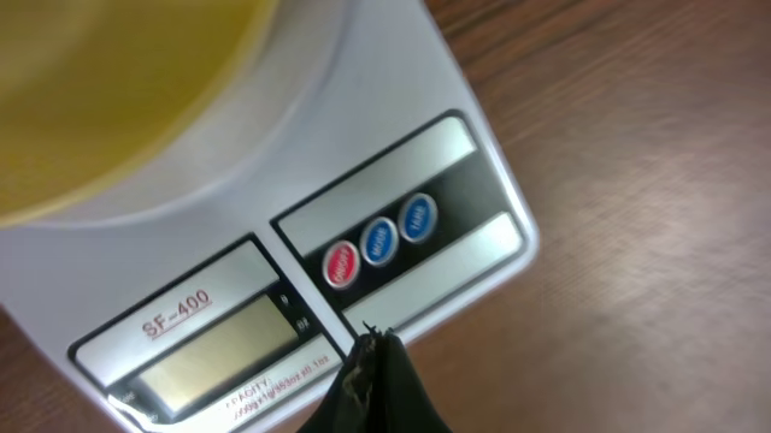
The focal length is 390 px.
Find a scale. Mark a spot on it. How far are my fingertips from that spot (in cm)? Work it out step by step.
Where the fingertips would meet: at (382, 355), depth ≈ 9.5 cm
Scale: at (194, 304), depth ≈ 12.0 cm
Forward = object depth - fingertip depth = 12.0 - 9.5 = 2.5 cm
Right of the fingertips ≈ -5.8 cm
Down from the fingertips ≈ -0.6 cm
Straight-line distance = sqrt(forward^2 + right^2 + down^2) = sqrt(2.5^2 + (-5.8)^2 + (-0.6)^2) = 6.3 cm
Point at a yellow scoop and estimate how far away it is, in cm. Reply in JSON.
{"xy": [118, 66], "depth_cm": 9.2}
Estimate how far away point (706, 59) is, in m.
0.15
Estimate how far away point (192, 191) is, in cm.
10.4
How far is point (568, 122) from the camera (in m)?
0.15
